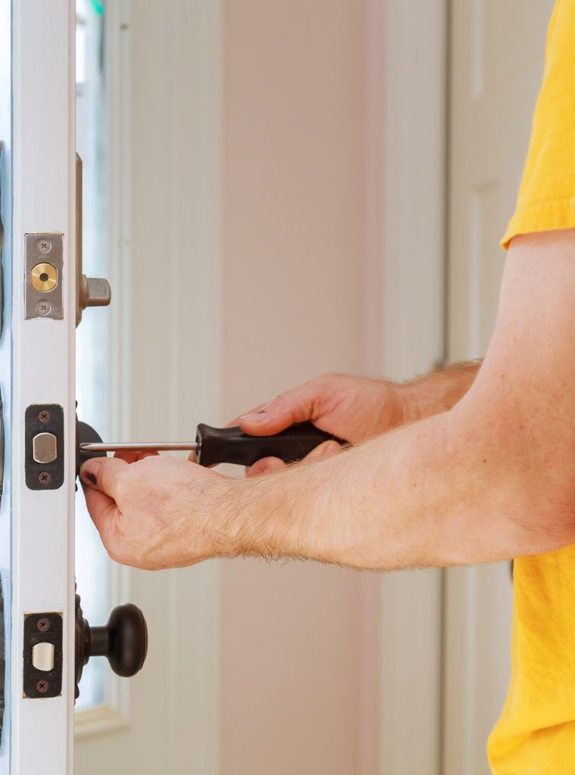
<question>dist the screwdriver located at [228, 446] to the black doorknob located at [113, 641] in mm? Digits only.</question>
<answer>183</answer>
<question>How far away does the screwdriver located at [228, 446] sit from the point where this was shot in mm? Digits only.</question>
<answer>973</answer>
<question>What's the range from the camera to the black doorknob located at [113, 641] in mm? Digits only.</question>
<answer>870</answer>
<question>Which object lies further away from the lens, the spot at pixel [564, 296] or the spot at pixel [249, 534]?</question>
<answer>spot at pixel [249, 534]</answer>
